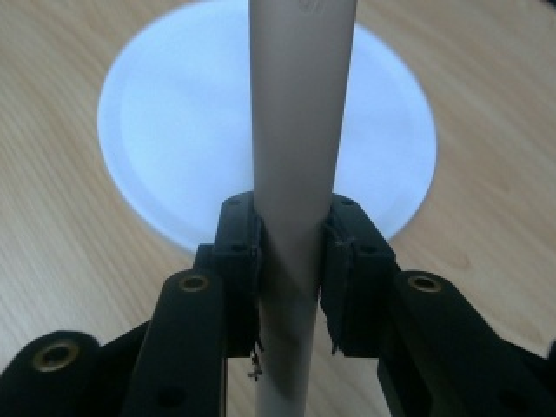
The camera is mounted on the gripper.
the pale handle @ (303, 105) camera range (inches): 3
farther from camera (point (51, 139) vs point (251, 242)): point (51, 139)
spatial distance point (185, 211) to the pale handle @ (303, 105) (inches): 6
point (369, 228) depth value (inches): 3
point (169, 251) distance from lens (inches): 8
